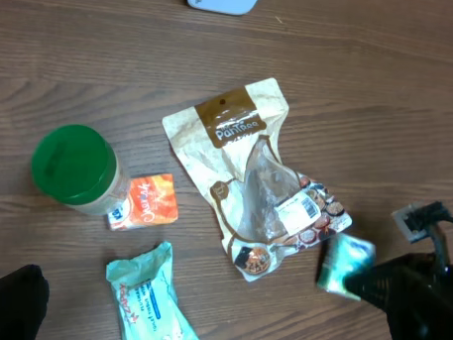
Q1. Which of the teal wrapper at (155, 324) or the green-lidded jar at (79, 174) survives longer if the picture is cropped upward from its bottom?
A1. the green-lidded jar

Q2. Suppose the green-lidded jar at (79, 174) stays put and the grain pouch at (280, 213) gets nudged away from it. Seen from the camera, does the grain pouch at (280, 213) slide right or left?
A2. right

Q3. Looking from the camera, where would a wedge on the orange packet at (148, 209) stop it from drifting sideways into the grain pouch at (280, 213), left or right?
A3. right

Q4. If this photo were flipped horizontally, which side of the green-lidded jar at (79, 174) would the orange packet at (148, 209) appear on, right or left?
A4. left

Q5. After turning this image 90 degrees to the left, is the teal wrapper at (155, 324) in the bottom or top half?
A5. bottom

